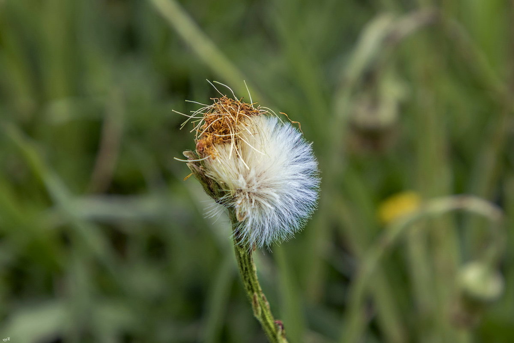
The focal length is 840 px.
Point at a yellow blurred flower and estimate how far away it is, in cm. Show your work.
Position in the image: (398, 206)
Opposite edges: (378, 216), (419, 196)
Span in pixels = sqrt((419 - 378)**2 + (216 - 196)**2) = 46 px
Real span ~ 1.6 cm
Depth = focal length * real span / span in pixels = 840 * 1.6 / 46 = 29.2 cm
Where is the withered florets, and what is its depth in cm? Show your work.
Position in the image: (254, 169)
Opposite edges: (211, 98), (296, 230)
Span in pixels = sqrt((296 - 211)**2 + (230 - 98)**2) = 157 px
Real span ~ 2.2 cm
Depth = focal length * real span / span in pixels = 840 * 2.2 / 157 = 11.8 cm
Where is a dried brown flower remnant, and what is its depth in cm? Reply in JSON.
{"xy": [222, 123], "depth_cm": 12.3}
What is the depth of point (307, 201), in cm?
11.7
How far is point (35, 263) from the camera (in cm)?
27.4
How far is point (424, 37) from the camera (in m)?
0.25
